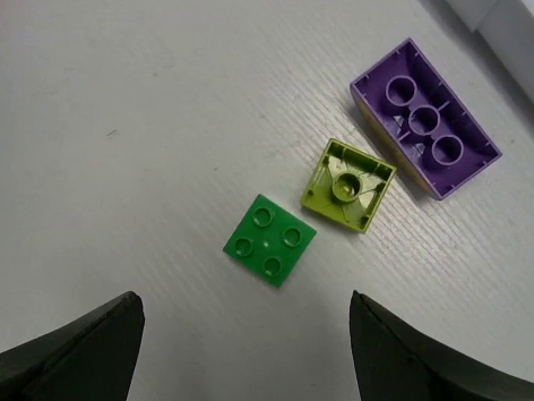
Query: Would someone who claims the purple lego near (438, 143) lies left of the image centre be mistaken?
[A] no [B] yes
Result: B
Query: Would the purple lego near (438, 143) be in the half of this photo touching the neighbouring image if the neighbour went on the left?
[A] yes [B] no
Result: B
